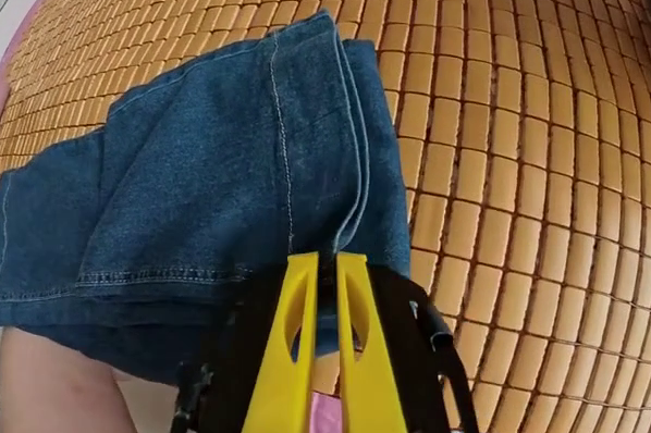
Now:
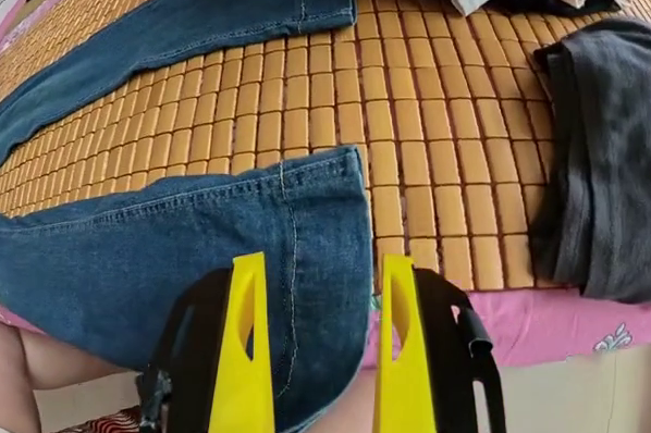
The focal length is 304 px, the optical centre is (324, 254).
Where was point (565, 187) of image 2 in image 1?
out of view
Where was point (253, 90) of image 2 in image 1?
[614, 204]
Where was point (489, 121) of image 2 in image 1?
out of view
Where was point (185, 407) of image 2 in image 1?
on the gripper
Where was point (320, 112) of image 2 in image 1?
out of view
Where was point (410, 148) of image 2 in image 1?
out of view
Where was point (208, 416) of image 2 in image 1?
on the gripper
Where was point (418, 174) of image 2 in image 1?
out of view
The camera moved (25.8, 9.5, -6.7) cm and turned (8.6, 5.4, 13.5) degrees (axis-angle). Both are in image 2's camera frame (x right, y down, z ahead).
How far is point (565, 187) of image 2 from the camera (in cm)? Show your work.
Same point in image 1: out of view, so can't triangulate
Depth ≈ 17.0 cm
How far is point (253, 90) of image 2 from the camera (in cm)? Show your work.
Same point in image 1: (614, 204)
Lens distortion: too large to triangulate
Depth ≈ 25.9 cm
